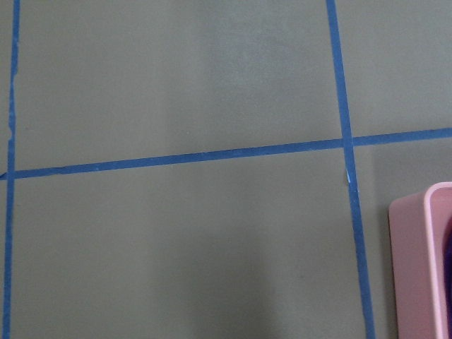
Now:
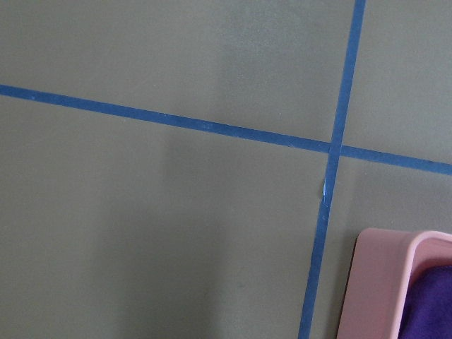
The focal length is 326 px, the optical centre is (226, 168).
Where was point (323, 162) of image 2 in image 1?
[340, 156]
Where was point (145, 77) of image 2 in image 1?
[179, 128]
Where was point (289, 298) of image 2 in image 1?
[346, 276]
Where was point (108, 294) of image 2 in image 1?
[195, 310]
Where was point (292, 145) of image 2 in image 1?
[311, 149]
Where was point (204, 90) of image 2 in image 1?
[227, 125]
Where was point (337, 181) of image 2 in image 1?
[358, 168]
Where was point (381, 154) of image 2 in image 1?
[387, 136]
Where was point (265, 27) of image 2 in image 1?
[262, 63]
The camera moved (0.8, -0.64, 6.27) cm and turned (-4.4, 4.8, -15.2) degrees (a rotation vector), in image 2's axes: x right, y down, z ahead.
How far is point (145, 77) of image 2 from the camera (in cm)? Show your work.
Same point in image 1: (179, 128)
Lens distortion: small
Corrected for the turn = (179, 128) rotated by (4.4, -4.8, 15.2) degrees = (166, 87)
Parallax in x = 166 - 145 = 21 px
Pixels from centre = 166 - 226 = -60 px
Depth = (focal length * move right - pixels from centre * move ahead) / parallax = (326 * 0.8 - (-60) * 6.27) / 21 = (260.8 - (-376.2)) / 21 = 637 / 21 = 30.3 cm
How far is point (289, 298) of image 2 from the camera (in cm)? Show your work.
Same point in image 1: (346, 276)
Lens distortion: small
Corrected for the turn = (346, 276) rotated by (4.4, -4.8, 15.2) degrees = (286, 270)
Parallax in y = 270 - 298 = -28 px
Pixels from centre = 270 - 168 = 102 px
Depth = (focal length * move down - pixels from centre * move ahead) / parallax = (326 * (-0.64) - 102 * 6.27) / (-28) = (-208.64 - 639.54) / (-28) = -848.18 / (-28) = 30.3 cm
